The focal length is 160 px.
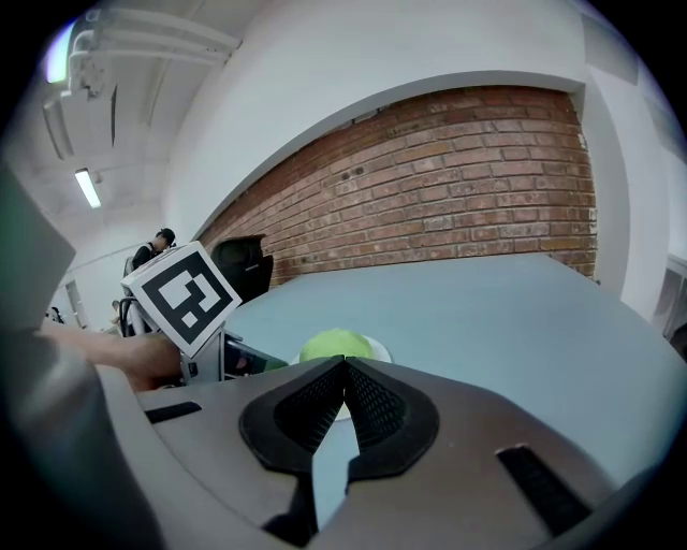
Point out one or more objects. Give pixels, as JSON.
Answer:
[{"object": "cabbage", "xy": [335, 347]}]

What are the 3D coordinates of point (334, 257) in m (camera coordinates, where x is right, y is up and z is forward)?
(-0.059, 0.094, 0.833)

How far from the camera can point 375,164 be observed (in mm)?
591

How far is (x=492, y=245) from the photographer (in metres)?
0.486

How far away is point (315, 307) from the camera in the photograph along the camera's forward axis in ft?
1.522

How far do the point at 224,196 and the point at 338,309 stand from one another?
1.178m

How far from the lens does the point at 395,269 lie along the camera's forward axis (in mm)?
633

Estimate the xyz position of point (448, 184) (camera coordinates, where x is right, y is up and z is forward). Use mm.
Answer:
(380, 339, 497)

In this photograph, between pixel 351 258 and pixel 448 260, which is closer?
pixel 448 260

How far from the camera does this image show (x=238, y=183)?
0.818m

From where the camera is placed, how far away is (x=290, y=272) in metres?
1.029

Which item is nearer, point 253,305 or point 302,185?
point 253,305

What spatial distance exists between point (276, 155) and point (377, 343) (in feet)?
2.978

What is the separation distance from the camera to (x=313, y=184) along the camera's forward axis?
2.449ft

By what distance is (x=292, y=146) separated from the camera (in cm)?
62.6

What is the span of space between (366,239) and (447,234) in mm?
340

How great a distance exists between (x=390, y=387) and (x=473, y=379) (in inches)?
6.65

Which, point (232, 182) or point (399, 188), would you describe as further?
point (232, 182)
